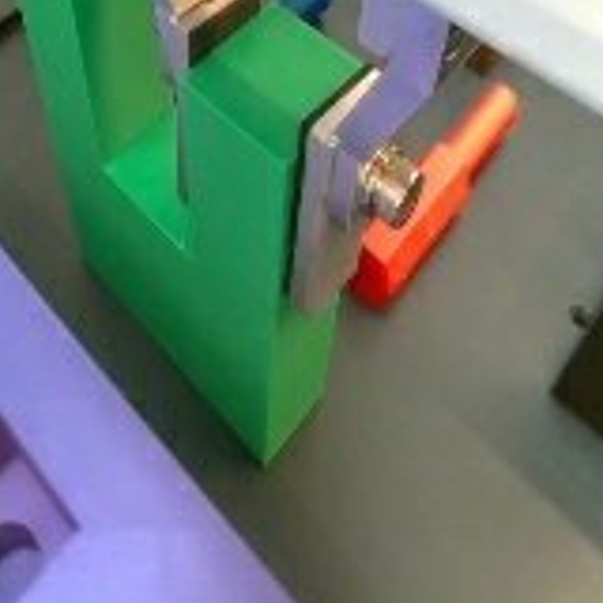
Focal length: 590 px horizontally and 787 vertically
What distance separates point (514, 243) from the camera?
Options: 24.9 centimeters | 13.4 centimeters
24.9 centimeters

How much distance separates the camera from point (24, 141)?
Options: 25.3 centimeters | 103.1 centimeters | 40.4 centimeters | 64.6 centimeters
25.3 centimeters

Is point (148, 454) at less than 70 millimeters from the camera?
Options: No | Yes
No

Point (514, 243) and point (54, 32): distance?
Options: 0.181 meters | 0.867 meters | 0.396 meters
0.181 meters

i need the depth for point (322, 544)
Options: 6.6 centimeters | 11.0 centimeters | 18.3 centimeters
18.3 centimeters

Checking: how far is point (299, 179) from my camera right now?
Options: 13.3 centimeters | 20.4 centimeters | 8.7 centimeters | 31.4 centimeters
13.3 centimeters

